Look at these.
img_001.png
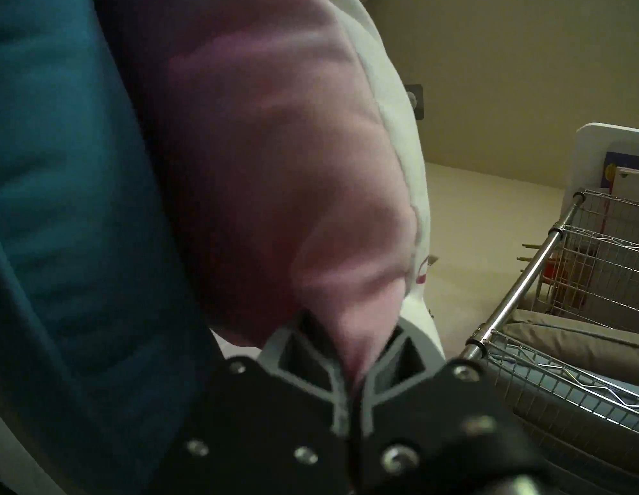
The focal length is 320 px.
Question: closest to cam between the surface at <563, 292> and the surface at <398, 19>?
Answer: The surface at <563, 292>

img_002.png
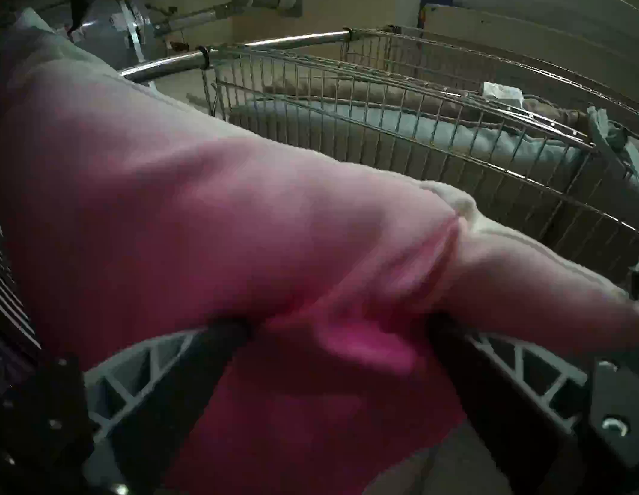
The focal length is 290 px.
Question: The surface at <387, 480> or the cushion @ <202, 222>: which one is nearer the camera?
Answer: The cushion @ <202, 222>

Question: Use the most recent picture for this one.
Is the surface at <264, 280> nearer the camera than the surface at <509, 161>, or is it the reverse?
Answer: The surface at <264, 280>

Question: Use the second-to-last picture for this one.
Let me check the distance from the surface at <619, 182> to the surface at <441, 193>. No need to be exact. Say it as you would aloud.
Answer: One hundred thirty-eight centimetres

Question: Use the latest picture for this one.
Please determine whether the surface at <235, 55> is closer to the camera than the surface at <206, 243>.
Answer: No

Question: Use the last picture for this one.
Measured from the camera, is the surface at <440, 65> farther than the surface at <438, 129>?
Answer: Yes

